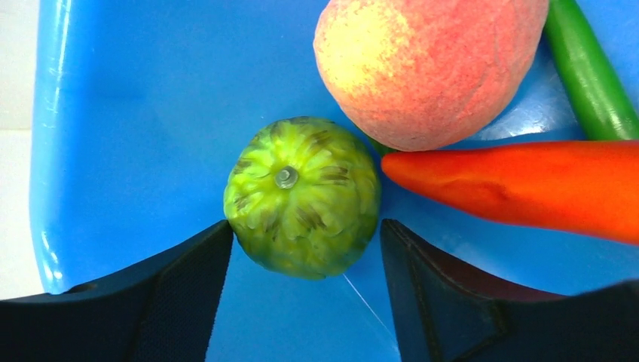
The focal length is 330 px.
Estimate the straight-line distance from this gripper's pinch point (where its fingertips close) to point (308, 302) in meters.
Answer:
0.060

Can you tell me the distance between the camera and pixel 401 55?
3.45 inches

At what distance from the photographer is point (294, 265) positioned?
0.123 meters

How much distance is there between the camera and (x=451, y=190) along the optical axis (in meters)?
0.113

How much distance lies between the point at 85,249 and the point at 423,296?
13.3 centimetres

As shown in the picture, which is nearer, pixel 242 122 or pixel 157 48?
pixel 157 48

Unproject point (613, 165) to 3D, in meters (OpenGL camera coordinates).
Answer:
(0.077, 0.005, -0.085)

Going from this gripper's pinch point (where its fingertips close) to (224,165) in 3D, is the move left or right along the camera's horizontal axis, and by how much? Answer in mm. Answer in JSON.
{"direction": "left", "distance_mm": 39}

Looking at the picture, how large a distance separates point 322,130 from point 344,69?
3.4 centimetres

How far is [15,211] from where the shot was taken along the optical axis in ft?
1.093

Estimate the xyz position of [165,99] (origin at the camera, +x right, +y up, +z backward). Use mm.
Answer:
(-54, 30, -112)

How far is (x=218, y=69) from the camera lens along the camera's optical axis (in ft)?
0.379

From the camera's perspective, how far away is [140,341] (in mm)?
68

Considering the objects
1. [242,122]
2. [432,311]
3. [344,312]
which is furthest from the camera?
[344,312]

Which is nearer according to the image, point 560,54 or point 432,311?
point 432,311

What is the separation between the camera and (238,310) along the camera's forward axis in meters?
0.165

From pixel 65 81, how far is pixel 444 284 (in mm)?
116

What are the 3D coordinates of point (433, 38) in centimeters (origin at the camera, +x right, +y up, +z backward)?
(2.9, 3.8, -8.4)

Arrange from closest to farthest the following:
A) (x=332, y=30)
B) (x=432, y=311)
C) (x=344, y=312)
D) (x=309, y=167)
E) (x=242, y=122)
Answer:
(x=432, y=311) < (x=332, y=30) < (x=309, y=167) < (x=242, y=122) < (x=344, y=312)

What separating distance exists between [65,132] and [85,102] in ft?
0.044

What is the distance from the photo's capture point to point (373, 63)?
0.092 m

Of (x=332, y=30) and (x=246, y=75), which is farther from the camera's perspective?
(x=246, y=75)

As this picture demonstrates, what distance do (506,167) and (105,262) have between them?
0.161m

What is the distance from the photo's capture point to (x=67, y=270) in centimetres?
13.2

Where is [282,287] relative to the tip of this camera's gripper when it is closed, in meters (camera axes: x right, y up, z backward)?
(-0.015, -0.039, -0.035)

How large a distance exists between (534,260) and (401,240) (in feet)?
0.220

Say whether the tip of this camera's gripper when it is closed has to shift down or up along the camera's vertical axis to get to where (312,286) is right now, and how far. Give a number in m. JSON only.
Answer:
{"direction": "down", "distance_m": 0.041}
